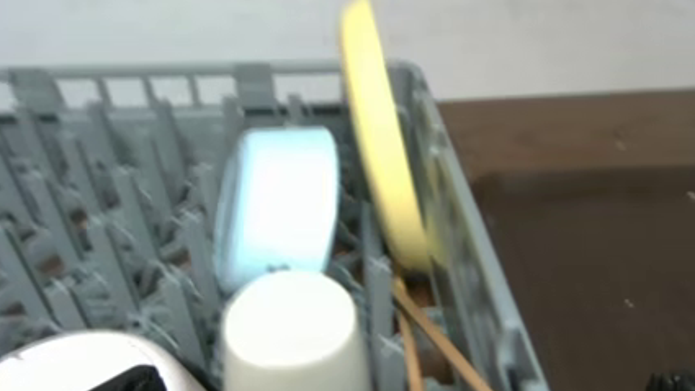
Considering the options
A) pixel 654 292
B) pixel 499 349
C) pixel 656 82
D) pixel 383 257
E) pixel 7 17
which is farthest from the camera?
pixel 656 82

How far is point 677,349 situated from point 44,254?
44.9cm

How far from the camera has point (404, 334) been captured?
315mm

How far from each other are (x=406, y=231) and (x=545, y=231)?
0.20m

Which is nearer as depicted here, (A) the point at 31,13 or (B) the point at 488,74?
(A) the point at 31,13

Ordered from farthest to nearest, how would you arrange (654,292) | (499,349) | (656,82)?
(656,82) → (654,292) → (499,349)

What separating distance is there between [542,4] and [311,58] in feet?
0.89

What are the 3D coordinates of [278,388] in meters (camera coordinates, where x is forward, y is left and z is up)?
(0.212, 0.027, -0.077)

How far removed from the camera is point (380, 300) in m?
0.28

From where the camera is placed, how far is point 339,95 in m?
0.52

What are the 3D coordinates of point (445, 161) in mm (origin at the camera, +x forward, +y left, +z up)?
(347, -65, 22)

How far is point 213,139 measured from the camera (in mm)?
514

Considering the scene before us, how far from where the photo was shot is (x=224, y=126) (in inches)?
19.97

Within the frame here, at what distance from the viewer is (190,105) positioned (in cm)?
51.1

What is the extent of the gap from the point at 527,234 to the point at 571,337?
0.362 ft

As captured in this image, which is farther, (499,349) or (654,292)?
(654,292)

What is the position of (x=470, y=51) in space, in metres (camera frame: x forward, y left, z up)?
(0.618, -0.145, 0.169)

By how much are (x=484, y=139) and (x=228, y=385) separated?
0.42 m

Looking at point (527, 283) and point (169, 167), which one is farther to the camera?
point (169, 167)

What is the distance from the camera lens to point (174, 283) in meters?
0.27

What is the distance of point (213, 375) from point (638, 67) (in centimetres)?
62.3

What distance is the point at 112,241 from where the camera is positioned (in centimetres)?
32.6

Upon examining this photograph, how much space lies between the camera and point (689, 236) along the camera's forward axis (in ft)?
1.36
